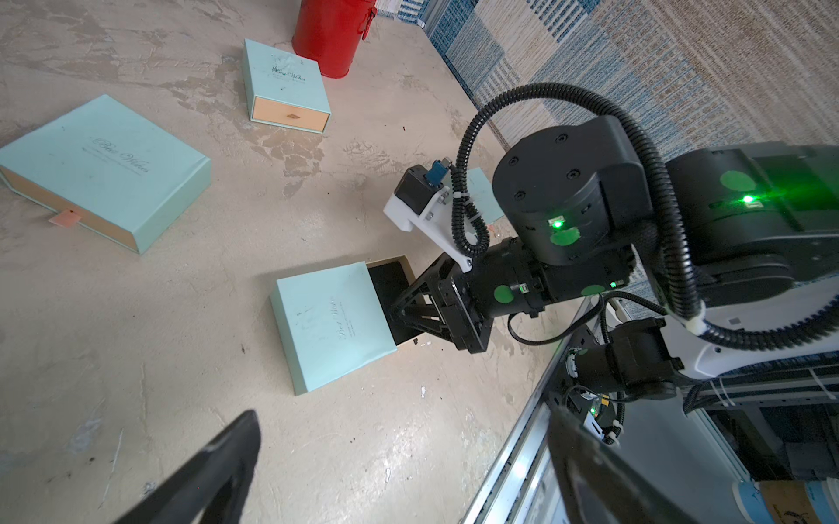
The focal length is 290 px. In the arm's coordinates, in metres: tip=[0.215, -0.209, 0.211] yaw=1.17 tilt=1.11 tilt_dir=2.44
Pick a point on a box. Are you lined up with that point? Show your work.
Box: pixel (100, 164)
Where the gripper would land if it went straight down: (284, 438)
Gap right in the picture ≈ -0.169 m
Gap up in the picture ≈ 0.158 m
Picture right, in the arm's axes = (cos(yaw), sin(yaw)) = (cos(1.17), sin(1.17)) = (0.390, 0.921)
Picture up, in the arm's axes = (-sin(yaw), cos(yaw)) = (-0.921, 0.390)
Move = gap right · picture right + gap up · picture up = -0.169 · (0.390, 0.921) + 0.158 · (-0.921, 0.390) = (-0.211, -0.094) m
Goal = tip + move = (0.215, -0.209) + (-0.211, -0.094) = (0.004, -0.303) m
Distance to move = √((-0.211)² + (-0.094)²) = 0.231 m
Lined up (within 0.02 m)? 0.231 ≥ 0.02, so no
